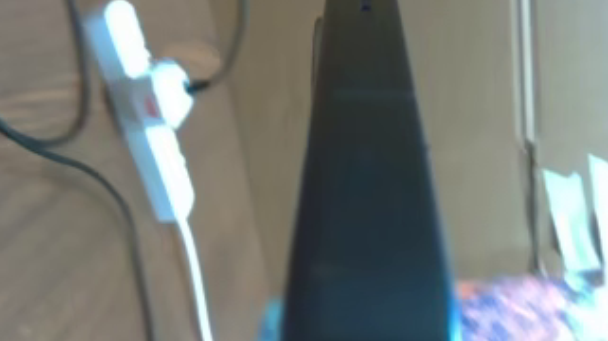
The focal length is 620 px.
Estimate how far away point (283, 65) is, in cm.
92.5
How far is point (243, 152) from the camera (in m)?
0.97
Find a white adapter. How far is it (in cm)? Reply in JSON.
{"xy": [148, 84], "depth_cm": 52.5}
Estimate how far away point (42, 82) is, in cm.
44.3
